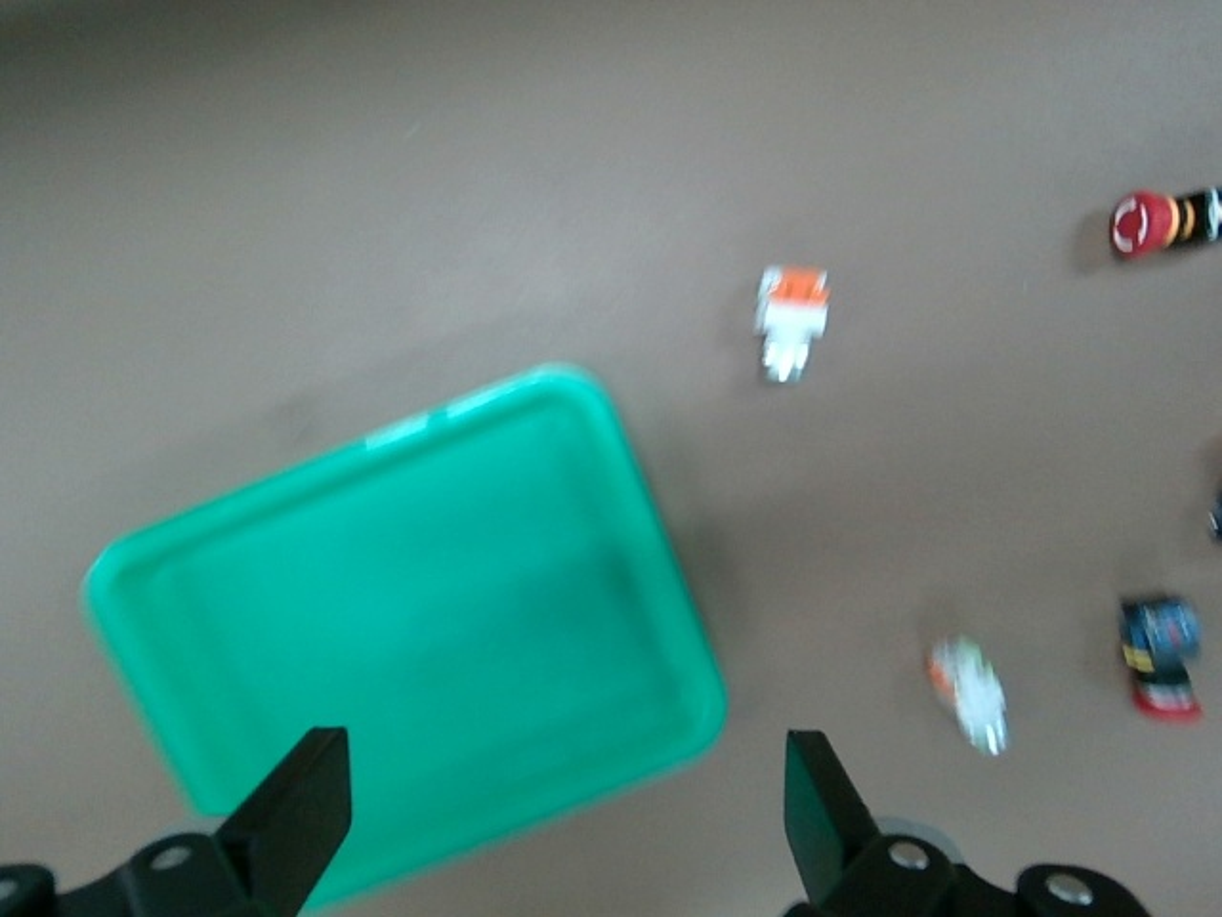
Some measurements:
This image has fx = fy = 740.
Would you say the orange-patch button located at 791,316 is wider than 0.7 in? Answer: Yes.
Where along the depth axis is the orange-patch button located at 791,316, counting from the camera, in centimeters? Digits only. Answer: 45.0
